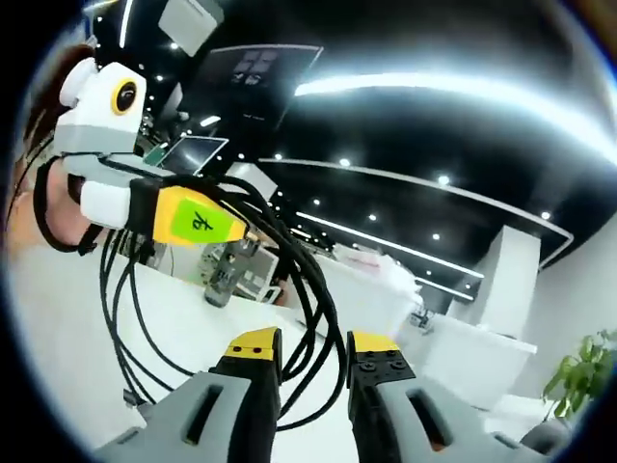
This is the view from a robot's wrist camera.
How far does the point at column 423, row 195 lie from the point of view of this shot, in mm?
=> 3015 mm
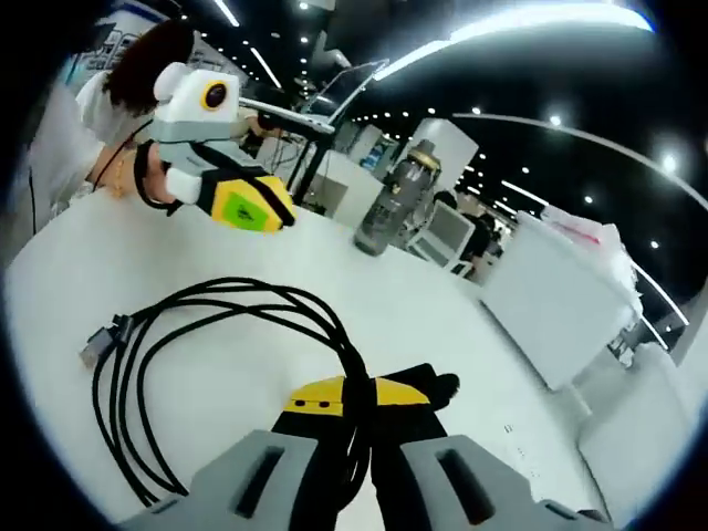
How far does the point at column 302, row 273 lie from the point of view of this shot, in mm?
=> 281 mm
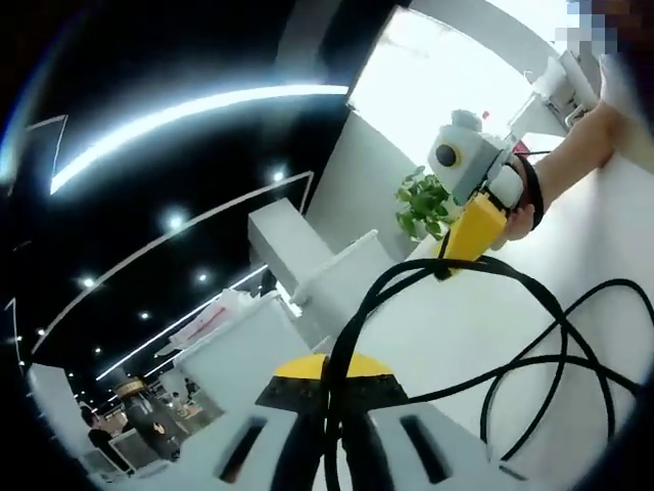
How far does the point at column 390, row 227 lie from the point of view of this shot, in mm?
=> 3230 mm
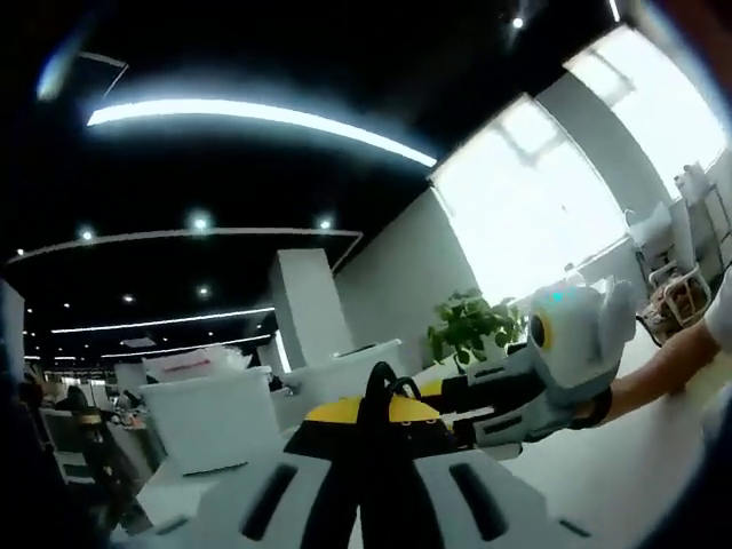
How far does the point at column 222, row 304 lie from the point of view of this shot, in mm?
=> 4089 mm
